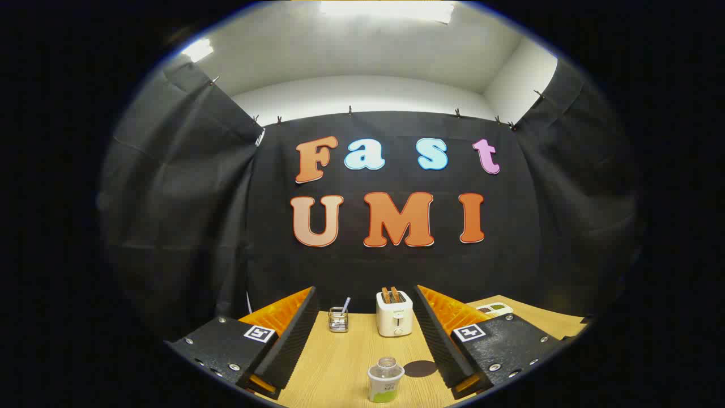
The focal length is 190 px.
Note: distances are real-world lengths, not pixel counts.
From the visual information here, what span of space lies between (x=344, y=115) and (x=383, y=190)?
71.0 centimetres

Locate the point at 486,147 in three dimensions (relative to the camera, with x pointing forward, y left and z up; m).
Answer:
(0.996, -0.814, 0.500)

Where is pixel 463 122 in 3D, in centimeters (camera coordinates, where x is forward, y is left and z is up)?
(105.6, -69.4, 73.0)

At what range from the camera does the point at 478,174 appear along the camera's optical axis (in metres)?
0.940

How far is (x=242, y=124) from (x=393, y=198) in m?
1.134

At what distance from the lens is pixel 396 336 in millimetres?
495

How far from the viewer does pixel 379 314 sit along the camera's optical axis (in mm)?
542

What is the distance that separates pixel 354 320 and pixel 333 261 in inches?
13.19

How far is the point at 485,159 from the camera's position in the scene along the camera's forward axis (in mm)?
970

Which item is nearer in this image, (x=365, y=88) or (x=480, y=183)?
(x=480, y=183)

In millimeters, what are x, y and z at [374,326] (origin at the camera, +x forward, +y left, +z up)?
(599, -31, -519)

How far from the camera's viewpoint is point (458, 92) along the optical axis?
170.5cm

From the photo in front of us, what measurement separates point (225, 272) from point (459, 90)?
10.116 feet

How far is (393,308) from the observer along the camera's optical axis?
530mm

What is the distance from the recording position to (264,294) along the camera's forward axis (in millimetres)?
769

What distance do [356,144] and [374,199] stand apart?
16.01 inches

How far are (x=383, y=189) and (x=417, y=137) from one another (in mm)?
451

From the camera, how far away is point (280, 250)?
0.871m

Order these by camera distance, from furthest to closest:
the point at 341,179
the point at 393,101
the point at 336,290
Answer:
1. the point at 393,101
2. the point at 341,179
3. the point at 336,290

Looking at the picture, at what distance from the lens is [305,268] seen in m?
0.851

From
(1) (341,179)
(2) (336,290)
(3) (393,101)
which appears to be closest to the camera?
(2) (336,290)

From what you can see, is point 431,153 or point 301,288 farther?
point 431,153

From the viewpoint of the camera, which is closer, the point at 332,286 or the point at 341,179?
the point at 332,286
